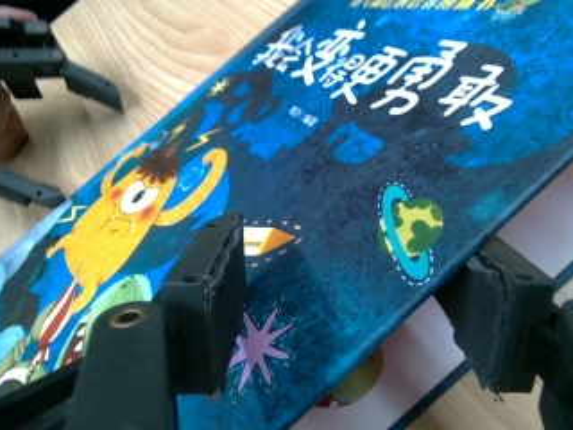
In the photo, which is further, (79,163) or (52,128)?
(52,128)

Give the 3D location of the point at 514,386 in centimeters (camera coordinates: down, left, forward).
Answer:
(3.2, -4.3, 7.0)

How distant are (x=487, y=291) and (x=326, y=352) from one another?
3.4 cm

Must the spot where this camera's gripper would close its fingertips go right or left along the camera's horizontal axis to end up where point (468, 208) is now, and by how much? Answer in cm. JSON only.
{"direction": "right", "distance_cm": 2.4}

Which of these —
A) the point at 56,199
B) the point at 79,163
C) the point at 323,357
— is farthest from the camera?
the point at 79,163

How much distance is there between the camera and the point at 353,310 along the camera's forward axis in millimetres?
82

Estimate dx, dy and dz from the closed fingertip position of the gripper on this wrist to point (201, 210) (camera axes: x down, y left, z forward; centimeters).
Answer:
(-0.8, 4.8, 4.3)

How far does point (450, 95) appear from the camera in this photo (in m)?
0.10

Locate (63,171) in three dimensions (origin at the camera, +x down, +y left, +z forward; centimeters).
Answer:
(-3.1, 15.5, 27.9)

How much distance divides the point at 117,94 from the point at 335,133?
203mm

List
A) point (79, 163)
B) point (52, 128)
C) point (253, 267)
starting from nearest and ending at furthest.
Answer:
point (253, 267) → point (79, 163) → point (52, 128)

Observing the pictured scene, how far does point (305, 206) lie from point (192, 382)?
0.186 ft

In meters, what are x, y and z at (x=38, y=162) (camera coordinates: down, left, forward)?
(-0.039, 0.184, 0.298)

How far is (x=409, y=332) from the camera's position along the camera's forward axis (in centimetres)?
13.7

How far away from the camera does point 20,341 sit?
17.4 cm

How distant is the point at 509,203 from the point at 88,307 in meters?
0.16

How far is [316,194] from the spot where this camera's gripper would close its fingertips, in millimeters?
14

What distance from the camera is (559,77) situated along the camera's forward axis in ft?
0.29

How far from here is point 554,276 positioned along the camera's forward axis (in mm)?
125

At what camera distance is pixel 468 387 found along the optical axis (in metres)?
0.12

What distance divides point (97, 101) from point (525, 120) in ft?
0.91

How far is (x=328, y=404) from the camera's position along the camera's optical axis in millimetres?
138

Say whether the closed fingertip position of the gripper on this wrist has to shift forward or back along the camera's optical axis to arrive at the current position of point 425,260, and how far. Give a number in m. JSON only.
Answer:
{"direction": "back", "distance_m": 0.032}

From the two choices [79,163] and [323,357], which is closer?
[323,357]

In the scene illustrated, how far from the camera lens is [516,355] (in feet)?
0.22

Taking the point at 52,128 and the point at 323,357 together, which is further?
the point at 52,128

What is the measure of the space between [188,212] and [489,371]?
12.3 centimetres
